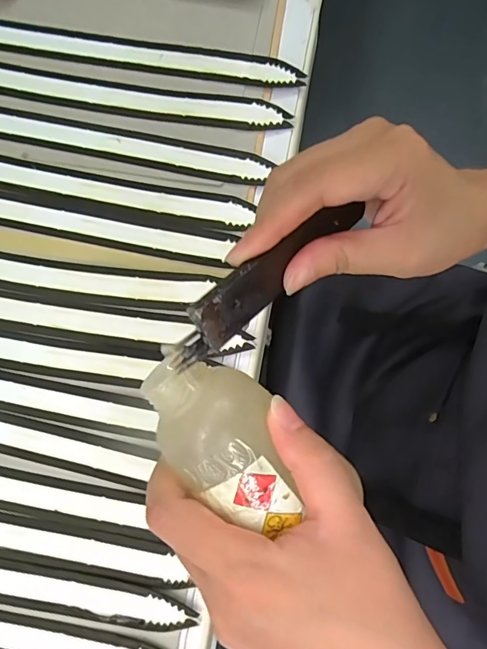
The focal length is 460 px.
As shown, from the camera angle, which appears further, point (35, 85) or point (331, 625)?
point (35, 85)

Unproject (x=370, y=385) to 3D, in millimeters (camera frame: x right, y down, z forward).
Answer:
(137, 66, 488)

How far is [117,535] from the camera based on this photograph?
408mm

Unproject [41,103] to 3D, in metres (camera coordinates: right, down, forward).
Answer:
(-0.210, -0.231, 0.483)

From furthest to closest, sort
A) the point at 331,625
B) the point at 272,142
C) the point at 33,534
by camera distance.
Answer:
1. the point at 272,142
2. the point at 33,534
3. the point at 331,625

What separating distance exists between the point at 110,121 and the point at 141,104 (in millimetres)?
36

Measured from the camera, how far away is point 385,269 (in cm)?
21.6

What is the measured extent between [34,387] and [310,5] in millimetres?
492

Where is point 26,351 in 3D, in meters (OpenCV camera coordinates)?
(-0.206, 0.026, 0.444)

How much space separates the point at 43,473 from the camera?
42.3 centimetres

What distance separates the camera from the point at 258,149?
0.461 metres

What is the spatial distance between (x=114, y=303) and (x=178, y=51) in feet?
0.900

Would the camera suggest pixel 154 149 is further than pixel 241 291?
Yes

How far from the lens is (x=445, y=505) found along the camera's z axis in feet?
1.163

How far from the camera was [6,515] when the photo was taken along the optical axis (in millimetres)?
419

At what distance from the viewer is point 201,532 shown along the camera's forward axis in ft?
0.633

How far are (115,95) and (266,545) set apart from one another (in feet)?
1.510

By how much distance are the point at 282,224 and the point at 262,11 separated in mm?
412

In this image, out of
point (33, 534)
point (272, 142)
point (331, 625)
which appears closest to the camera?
point (331, 625)

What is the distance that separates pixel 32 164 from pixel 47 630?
1.419 feet

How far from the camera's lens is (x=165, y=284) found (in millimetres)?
437

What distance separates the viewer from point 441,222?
0.207 meters

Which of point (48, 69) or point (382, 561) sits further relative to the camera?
point (48, 69)
